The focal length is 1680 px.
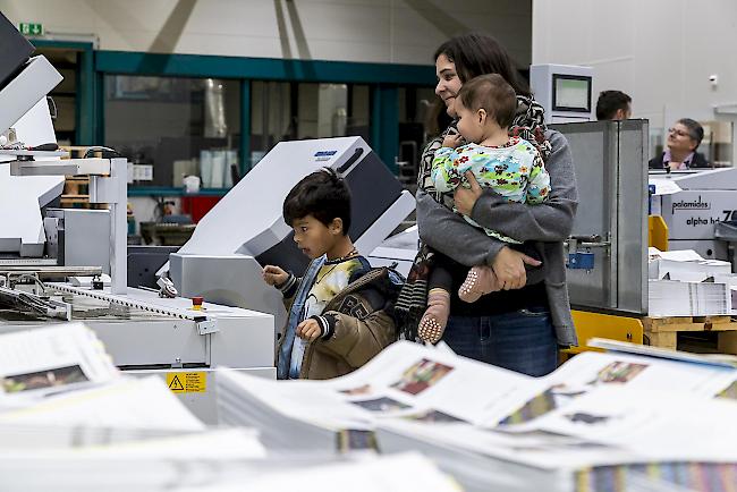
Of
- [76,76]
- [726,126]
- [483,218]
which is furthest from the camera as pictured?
[76,76]

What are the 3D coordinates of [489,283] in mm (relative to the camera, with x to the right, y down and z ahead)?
(240, 75, 3334)

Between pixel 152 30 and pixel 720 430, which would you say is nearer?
pixel 720 430

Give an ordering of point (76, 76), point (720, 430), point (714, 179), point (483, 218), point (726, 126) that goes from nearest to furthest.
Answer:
1. point (720, 430)
2. point (483, 218)
3. point (714, 179)
4. point (726, 126)
5. point (76, 76)

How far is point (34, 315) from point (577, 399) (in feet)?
7.12

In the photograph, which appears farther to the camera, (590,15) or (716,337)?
(590,15)

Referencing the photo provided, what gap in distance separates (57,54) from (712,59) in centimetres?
750

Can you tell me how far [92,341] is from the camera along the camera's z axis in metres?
1.65

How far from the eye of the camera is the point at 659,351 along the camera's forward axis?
175 centimetres

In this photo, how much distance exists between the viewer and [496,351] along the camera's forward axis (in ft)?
11.0

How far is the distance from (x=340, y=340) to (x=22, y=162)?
1.27 meters

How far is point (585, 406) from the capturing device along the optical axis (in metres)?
1.48

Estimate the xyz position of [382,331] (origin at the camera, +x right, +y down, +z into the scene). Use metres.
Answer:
(0.03, 0.20, 3.98)

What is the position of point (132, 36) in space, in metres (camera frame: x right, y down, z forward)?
(-2.40, -2.12, 17.07)

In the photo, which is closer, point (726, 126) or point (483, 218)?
point (483, 218)

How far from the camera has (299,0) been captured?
18.2m

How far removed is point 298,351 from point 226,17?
13902mm

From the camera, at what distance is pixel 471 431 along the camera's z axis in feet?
4.35

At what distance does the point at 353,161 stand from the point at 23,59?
1754mm

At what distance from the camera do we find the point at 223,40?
1763 centimetres

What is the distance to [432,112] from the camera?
3.97 meters

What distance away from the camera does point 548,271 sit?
3.44m

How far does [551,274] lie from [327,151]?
2.24 meters
